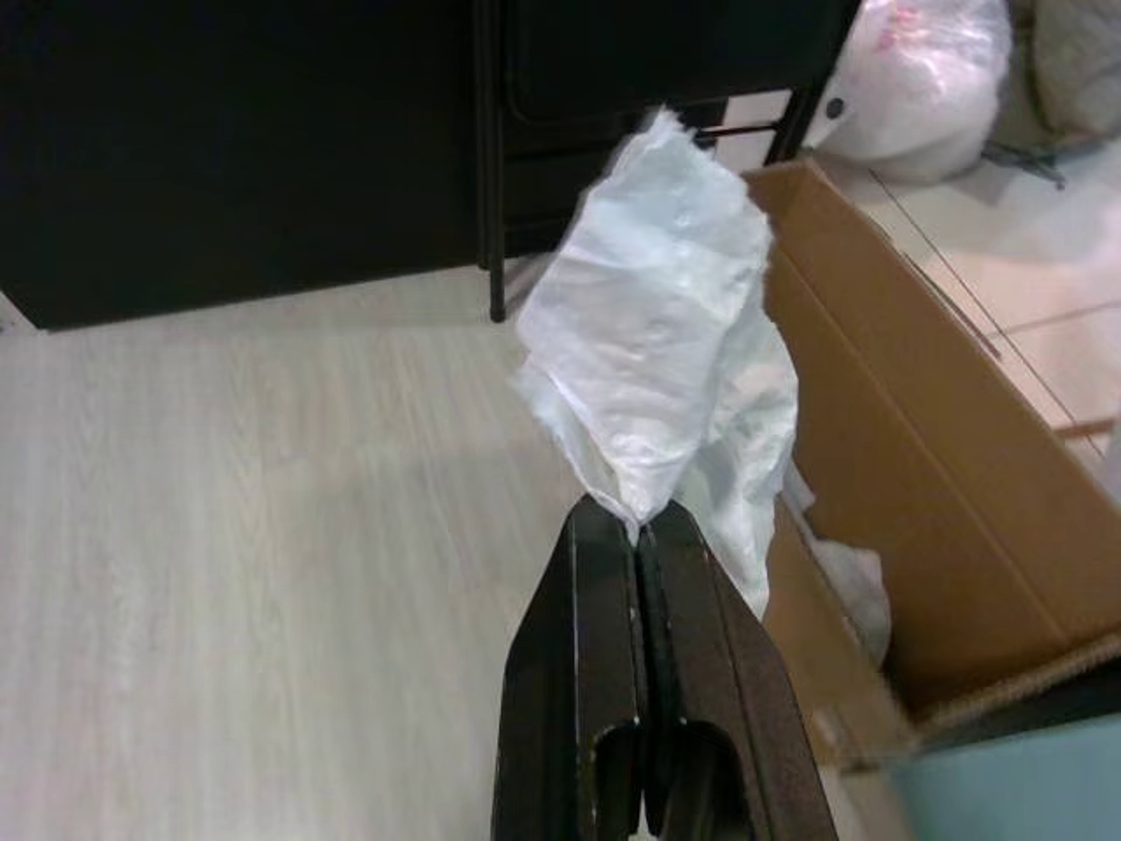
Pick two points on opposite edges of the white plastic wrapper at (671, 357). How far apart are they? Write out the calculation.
Physical size: about 4.8 cm
Endpoints: (519, 333), (796, 377)
Apparent size = sqrt((796 - 519)^2 + (377 - 333)^2) = 280 px
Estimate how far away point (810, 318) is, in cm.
66.4
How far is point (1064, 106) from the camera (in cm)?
112.8
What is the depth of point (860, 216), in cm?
57.1
